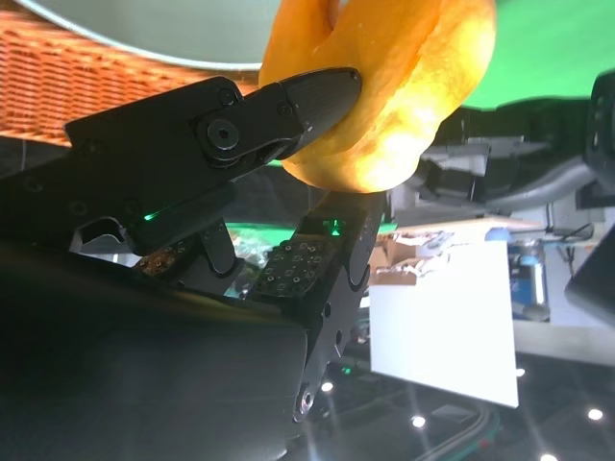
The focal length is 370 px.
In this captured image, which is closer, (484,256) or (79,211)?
(79,211)

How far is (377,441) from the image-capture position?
360.9 cm

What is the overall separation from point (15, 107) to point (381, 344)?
2666 millimetres

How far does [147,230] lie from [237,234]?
100.3 cm

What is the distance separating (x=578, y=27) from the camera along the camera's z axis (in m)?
0.356

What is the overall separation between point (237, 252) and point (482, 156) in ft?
2.999

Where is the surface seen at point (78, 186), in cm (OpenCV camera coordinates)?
(-4.0, -0.7, 6.3)

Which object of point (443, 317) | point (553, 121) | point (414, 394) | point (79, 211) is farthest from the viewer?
point (414, 394)

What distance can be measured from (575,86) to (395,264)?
185.9 centimetres

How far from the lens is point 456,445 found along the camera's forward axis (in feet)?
11.417

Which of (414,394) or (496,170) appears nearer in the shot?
(496,170)

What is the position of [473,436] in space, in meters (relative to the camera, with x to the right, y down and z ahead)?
(1.559, 2.006, 3.580)

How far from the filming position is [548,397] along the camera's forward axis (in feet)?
12.816

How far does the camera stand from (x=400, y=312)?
2.529m

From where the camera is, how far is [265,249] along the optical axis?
3.487 ft

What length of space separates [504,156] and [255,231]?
0.864 m

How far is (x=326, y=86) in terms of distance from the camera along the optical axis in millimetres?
97

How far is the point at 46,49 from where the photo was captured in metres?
0.311

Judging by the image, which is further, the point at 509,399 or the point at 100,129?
the point at 509,399

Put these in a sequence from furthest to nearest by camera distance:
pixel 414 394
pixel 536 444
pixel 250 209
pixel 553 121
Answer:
pixel 414 394
pixel 536 444
pixel 250 209
pixel 553 121

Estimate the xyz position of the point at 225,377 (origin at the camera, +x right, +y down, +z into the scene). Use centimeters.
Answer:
(-1.4, 2.5, 6.2)

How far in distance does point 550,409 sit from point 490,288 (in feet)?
8.991

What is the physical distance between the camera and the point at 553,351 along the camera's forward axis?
4209 millimetres
